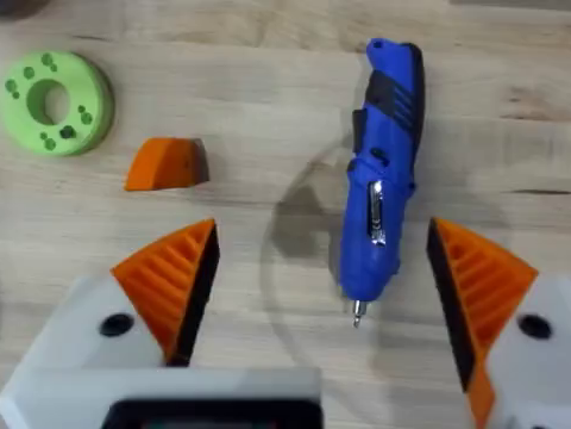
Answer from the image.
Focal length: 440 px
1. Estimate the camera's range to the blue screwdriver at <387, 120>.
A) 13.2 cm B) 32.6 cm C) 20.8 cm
B
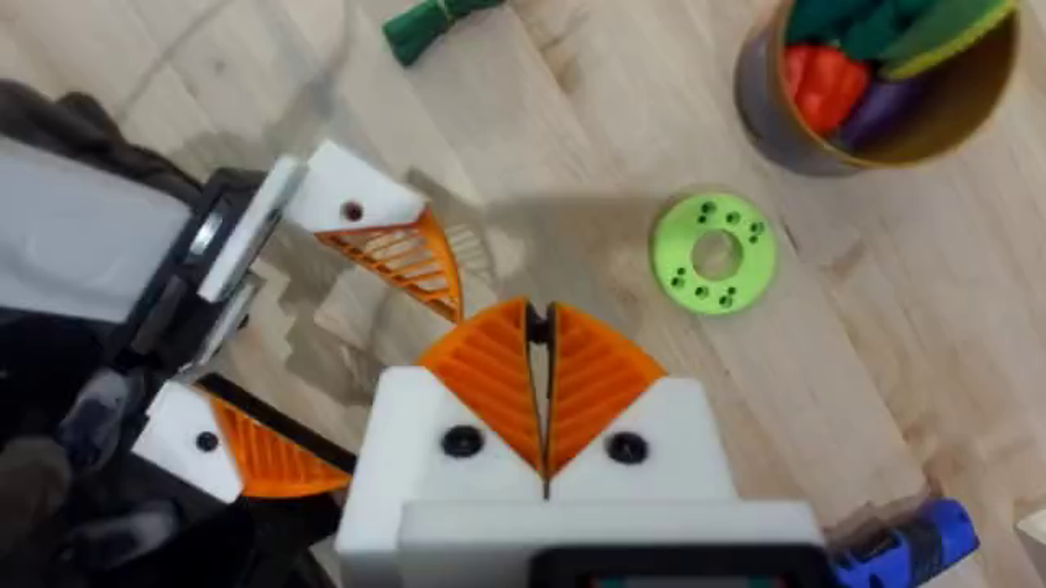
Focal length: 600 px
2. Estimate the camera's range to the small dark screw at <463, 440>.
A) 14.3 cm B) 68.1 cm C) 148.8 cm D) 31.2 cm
A
